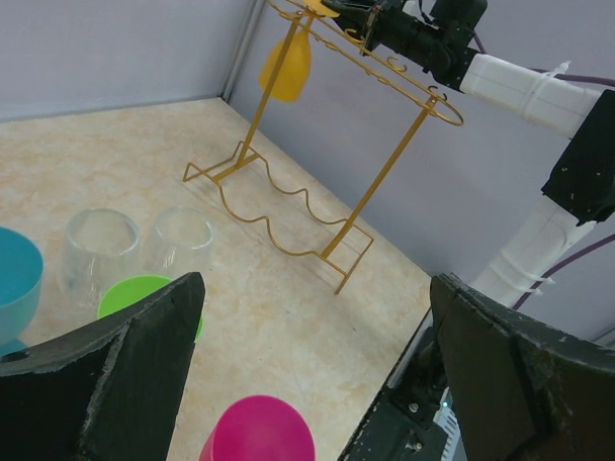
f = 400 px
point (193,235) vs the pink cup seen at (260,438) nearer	The pink cup seen at (260,438).
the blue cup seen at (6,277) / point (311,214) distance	21.6 inches.
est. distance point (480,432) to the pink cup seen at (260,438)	11.3 inches.
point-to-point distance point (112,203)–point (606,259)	34.1 inches.
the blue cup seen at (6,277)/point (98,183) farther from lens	Point (98,183).
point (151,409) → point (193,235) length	12.5 inches.
